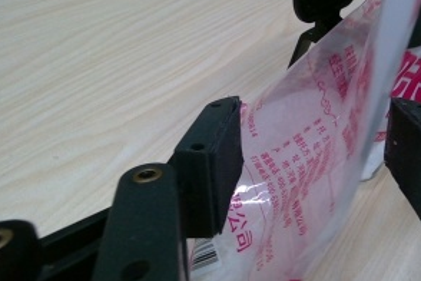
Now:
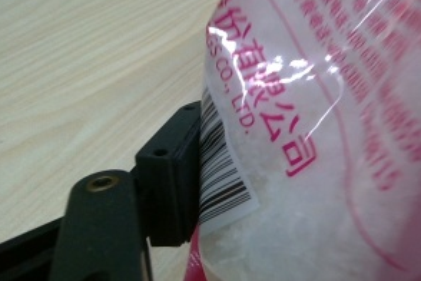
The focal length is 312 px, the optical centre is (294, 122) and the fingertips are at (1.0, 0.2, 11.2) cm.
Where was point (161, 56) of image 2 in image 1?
[191, 87]
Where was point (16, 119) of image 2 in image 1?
[69, 139]
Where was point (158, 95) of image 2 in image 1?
[187, 122]
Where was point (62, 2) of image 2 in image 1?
[109, 34]
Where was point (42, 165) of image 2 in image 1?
[88, 180]
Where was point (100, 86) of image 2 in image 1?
[139, 112]
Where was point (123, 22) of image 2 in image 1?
[160, 54]
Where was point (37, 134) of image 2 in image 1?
[86, 152]
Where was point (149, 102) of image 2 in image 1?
[180, 128]
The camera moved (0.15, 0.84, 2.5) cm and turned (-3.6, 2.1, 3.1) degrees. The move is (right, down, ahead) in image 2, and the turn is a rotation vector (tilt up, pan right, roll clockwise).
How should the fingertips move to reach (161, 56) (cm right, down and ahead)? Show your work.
Same point in image 1: (191, 87)
Lens distortion: small
Corrected for the turn = (191, 87) rotated by (3.6, -2.1, -3.1) degrees = (175, 72)
Disparity in y = 72 - 56 = 16 px
Pixels from centre = 72 - 122 = -50 px
Depth = (focal length * move down - pixels from centre * move ahead) / disparity = (312 * 0.84 - (-50) * 2.5) / 16 = (262.08 - (-125)) / 16 = 387.08 / 16 = 24.2 cm
Right of the camera = (x - centre x) * depth / focal length = (161 - 294) * 24.2 / 312 = -10.3 cm
Down from the camera = (y - centre y) * depth / focal length = (56 - 122) * 24.2 / 312 = -5.1 cm
Offset = (right, down, depth) - fingertips = (-10.3, -5.1, 24.2) - (1.0, 0.2, 11.2) = (-11.3, -5.3, 13.0) cm
Between the fingers? no
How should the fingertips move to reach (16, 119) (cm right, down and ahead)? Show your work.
Same point in image 1: (69, 139)
Lens distortion: small
Corrected for the turn = (69, 139) rotated by (3.6, -2.1, -3.1) degrees = (53, 132)
Disparity in x = 53 - 16 = 37 px
Pixels from centre = 53 - 294 = -241 px
Depth = (focal length * move right - pixels from centre * move ahead) / disparity = (312 * 0.15 - (-241) * 2.5) / 37 = (46.8 - (-602.5)) / 37 = 649.3 / 37 = 17.5 cm
Right of the camera: about -15.8 cm
Down from the camera: about -0.1 cm
Offset = (right, down, depth) - fingertips = (-15.8, -0.1, 17.5) - (1.0, 0.2, 11.2) = (-16.8, -0.3, 6.3) cm
Between the fingers? no
